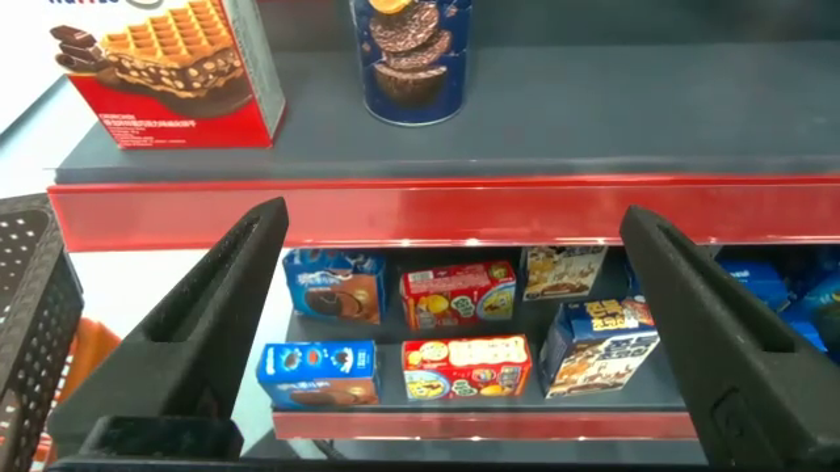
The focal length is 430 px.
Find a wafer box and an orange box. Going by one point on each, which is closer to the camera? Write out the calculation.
Wafer box: at (164, 60), depth ≈ 22.6 cm
Orange box: at (479, 366), depth ≈ 52.8 cm
Compare the depths: 22.6 < 52.8
Closer: wafer box
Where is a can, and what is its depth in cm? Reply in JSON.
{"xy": [412, 32], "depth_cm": 23.8}
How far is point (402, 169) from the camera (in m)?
0.251
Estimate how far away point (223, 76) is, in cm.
23.3
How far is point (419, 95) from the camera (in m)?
0.261
